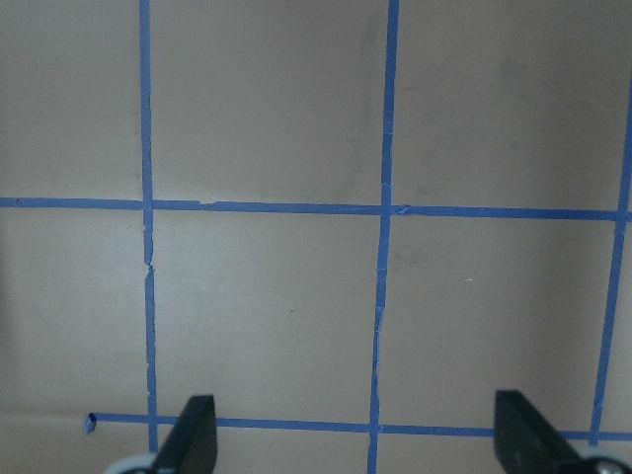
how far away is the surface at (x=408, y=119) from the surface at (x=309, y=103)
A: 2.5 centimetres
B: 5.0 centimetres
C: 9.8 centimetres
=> C
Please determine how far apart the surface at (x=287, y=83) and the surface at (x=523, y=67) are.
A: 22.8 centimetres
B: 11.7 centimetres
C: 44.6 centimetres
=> A
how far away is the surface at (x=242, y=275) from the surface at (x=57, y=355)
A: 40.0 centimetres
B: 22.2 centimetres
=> B
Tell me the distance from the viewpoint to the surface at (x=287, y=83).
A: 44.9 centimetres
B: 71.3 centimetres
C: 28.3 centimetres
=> A
